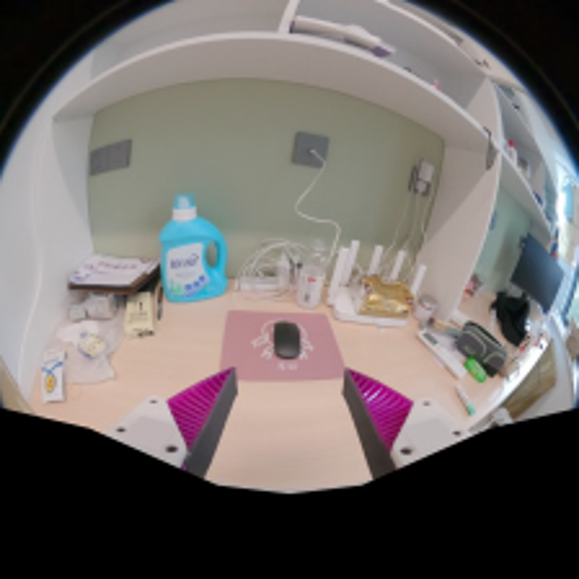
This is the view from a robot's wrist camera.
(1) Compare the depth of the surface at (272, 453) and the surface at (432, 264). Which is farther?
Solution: surface at (432, 264)
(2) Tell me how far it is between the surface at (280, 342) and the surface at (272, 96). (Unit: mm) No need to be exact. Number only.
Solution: 611
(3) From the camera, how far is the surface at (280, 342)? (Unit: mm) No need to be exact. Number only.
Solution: 478
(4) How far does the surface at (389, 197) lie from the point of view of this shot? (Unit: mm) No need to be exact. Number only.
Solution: 611
